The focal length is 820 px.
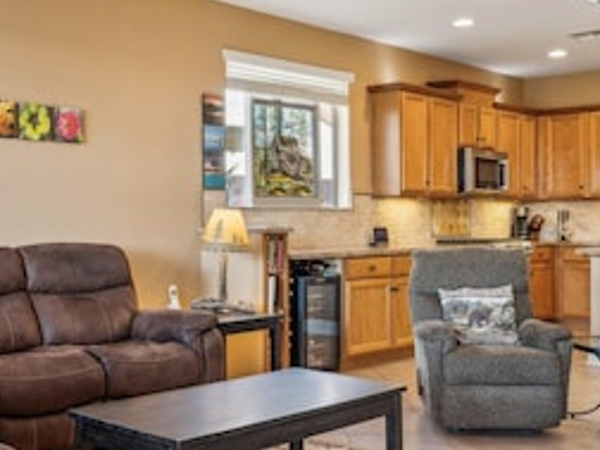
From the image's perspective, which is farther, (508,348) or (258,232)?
(258,232)

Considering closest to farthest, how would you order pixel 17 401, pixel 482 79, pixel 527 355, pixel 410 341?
pixel 17 401 < pixel 527 355 < pixel 410 341 < pixel 482 79

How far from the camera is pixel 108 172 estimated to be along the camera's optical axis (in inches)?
210

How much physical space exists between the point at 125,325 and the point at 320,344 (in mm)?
2097

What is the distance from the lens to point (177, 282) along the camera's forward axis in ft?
19.0

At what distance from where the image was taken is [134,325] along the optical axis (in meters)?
4.71

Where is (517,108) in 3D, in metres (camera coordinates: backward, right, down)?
(-9.53, 2.40, -1.31)

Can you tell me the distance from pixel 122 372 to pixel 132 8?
2.64 meters

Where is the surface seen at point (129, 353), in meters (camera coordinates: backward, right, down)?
(-4.22, -0.89, 0.67)

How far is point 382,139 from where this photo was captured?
7.63 meters

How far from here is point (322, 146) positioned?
7318mm

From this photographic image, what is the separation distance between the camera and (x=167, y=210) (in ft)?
18.8

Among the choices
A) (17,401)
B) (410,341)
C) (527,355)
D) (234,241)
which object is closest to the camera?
(17,401)

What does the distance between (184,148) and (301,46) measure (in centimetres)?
165

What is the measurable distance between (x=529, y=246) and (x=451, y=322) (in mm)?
4431

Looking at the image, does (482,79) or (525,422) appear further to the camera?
(482,79)

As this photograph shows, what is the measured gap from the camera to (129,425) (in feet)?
9.10

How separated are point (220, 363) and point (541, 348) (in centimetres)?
178

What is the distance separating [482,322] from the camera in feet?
16.5

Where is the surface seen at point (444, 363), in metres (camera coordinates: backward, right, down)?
(-4.66, 0.78, 0.76)

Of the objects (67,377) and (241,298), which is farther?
(241,298)

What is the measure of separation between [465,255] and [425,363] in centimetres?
86

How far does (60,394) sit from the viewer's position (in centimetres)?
383
